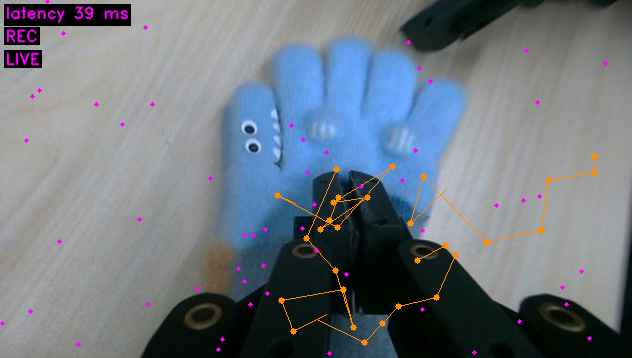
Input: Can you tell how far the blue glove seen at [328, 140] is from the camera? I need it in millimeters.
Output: I'd say 115 millimeters.
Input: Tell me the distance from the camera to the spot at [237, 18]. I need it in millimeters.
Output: Looks like 145 millimeters.
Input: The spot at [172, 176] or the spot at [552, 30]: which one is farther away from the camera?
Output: the spot at [552, 30]
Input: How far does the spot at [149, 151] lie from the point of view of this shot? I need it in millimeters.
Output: Somewhere near 123 millimeters.
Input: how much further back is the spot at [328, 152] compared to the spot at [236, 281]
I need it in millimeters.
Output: 20 millimeters, approximately.
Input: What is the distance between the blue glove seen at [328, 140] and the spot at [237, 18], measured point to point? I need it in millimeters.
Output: It's about 77 millimeters.
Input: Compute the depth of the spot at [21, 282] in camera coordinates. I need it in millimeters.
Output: 105 millimeters from the camera.
